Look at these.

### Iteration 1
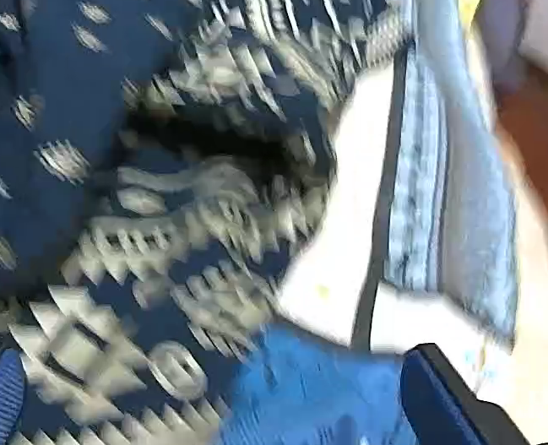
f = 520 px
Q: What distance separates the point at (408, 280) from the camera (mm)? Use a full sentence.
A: In camera coordinates, the point at (408, 280) has a depth of 205 mm.
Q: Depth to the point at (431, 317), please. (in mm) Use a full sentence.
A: Relative to the camera, the point at (431, 317) sits at a depth of 200 mm.
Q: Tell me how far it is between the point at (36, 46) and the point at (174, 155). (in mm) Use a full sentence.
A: Measured in 3D, the distance from the point at (36, 46) to the point at (174, 155) is 66 mm.
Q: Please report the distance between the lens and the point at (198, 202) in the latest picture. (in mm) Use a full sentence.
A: The estimated depth of the point at (198, 202) in the latest picture from the camera is 173 mm.
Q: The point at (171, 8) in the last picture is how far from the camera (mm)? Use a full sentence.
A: The range from the camera to the point at (171, 8) in the last picture is 208 mm.

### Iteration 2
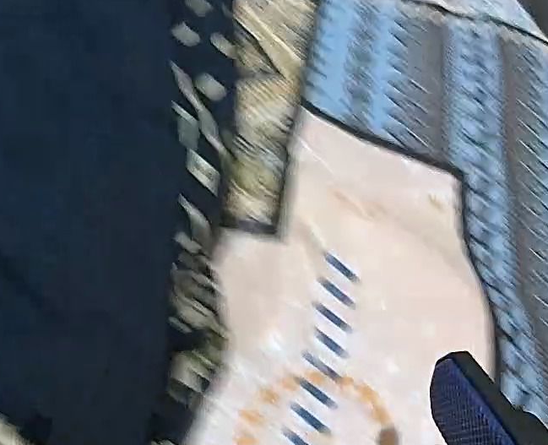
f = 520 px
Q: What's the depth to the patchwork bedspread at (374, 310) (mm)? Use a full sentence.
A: The distance from the camera to the patchwork bedspread at (374, 310) is 203 mm.
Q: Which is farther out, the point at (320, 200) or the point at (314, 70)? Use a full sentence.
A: Comparing how far the point at (320, 200) and the point at (314, 70) are from the camera, the farther is the point at (314, 70).
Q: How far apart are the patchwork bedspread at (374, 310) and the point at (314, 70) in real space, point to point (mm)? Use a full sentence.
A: In the real scene, the patchwork bedspread at (374, 310) and the point at (314, 70) are separated by 142 mm, point to point.
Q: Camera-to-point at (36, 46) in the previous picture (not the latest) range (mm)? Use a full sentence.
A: The range from the camera to the point at (36, 46) in the previous picture (not the latest) is 158 mm.
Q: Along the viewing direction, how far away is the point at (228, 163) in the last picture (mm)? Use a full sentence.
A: Along the camera's viewing axis, the point at (228, 163) in the last picture is 224 mm out.
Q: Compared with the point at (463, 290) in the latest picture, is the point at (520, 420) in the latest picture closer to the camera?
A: Yes.
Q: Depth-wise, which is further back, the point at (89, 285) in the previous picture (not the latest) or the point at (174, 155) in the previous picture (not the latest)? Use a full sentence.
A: Between the point at (174, 155) in the previous picture (not the latest) and the point at (89, 285) in the previous picture (not the latest), the one that lies farther from the camera is the point at (174, 155) in the previous picture (not the latest).
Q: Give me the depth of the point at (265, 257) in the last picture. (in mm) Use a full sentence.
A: The z-distance from the camera to the point at (265, 257) in the last picture is 212 mm.
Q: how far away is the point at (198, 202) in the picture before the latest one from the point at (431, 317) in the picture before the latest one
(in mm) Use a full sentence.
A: Measured in 3D, the distance from the point at (431, 317) in the picture before the latest one to the point at (198, 202) in the picture before the latest one is 103 mm.
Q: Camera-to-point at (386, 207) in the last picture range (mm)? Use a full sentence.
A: Measured from the camera, the point at (386, 207) in the last picture is 240 mm away.
